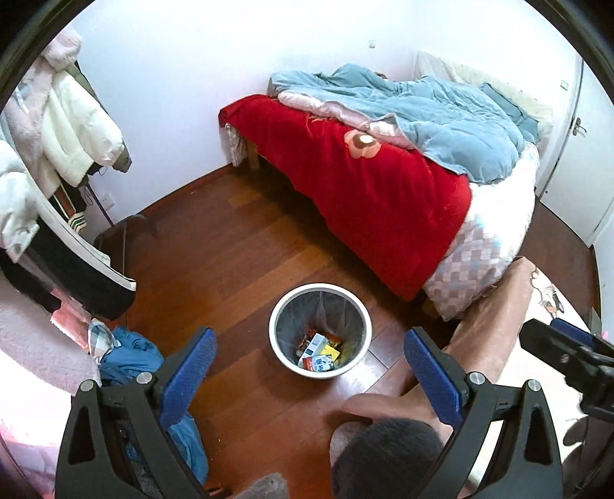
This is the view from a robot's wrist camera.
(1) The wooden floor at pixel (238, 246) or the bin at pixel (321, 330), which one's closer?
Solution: The bin
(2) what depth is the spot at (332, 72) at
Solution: Roughly 54.5 inches
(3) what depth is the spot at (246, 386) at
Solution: Roughly 27.2 inches
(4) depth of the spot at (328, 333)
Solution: Roughly 30.2 inches
